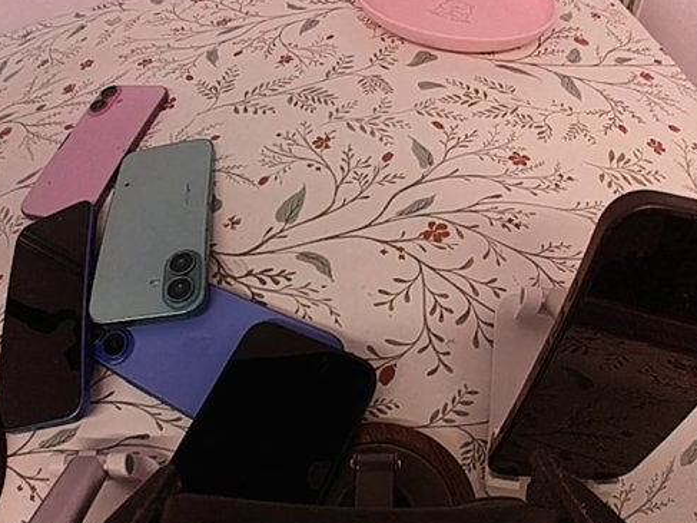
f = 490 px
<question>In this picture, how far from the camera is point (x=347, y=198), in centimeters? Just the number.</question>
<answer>30.4</answer>
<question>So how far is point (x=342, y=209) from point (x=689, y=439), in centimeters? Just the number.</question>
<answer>24.6</answer>
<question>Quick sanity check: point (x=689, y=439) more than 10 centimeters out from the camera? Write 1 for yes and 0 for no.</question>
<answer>1</answer>
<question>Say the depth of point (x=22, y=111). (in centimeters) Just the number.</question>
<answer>38.3</answer>
